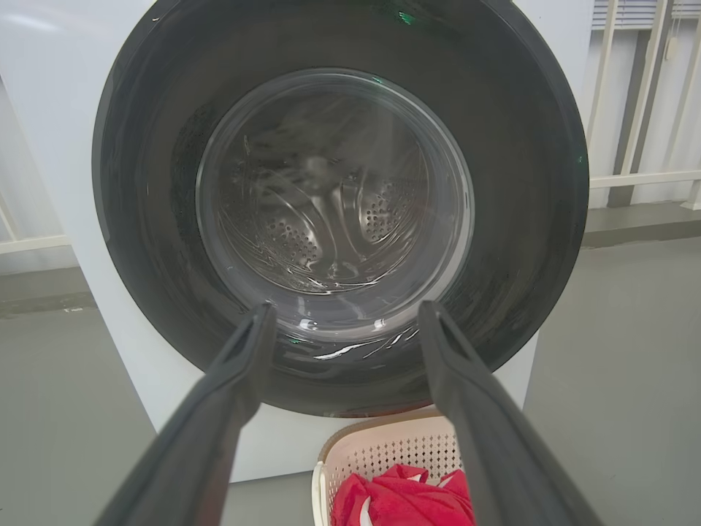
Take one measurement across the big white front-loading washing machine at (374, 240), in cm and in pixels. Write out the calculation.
True span ≈ 54.6 cm
Edge pixels: (71, 240), (579, 240)
Span in pixels = 579 − 71 = 508 px
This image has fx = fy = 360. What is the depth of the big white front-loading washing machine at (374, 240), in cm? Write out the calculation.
Distance from the camera = focal length × true span ÷ span in pixels = 360 × 54.6 ÷ 508 = 38.7 cm
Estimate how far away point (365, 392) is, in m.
0.467
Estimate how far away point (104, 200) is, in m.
0.345
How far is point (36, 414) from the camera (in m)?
0.781
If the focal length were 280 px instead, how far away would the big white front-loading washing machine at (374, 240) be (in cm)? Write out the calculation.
Distance from the camera = focal length × true span ÷ span in pixels = 280 × 54.6 ÷ 508 = 30.1 cm
